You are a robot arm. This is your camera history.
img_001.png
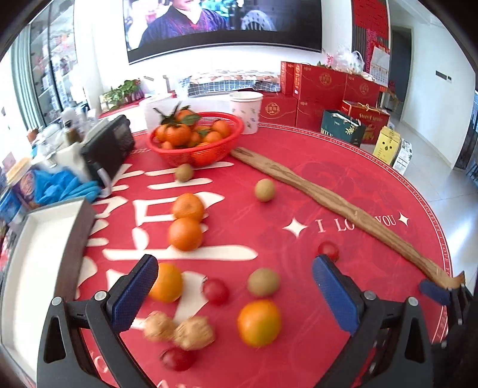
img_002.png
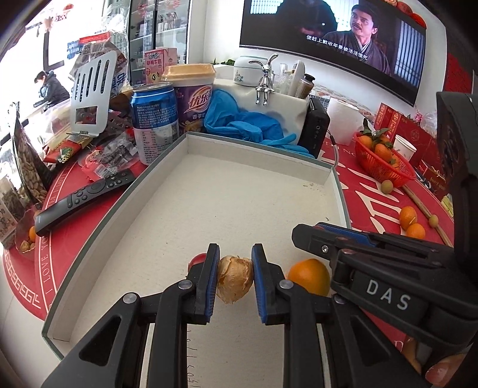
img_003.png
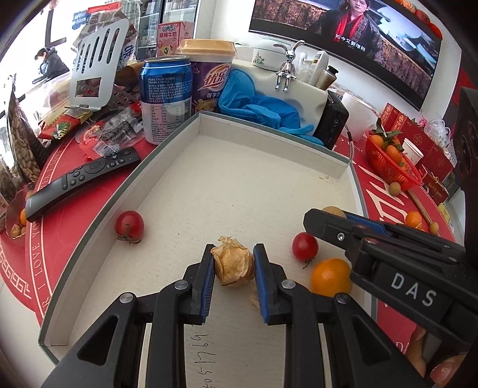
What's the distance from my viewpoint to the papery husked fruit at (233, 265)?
approx. 10.2 centimeters
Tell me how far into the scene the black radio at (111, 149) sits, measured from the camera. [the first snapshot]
approx. 27.8 centimeters
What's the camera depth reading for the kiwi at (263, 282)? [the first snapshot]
approx. 14.2 centimeters
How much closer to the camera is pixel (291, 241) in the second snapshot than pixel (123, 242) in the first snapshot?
2.8 centimeters
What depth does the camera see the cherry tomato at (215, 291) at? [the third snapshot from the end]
approx. 14.1 centimeters
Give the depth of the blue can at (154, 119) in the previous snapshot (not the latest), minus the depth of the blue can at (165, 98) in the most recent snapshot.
2.5 centimeters
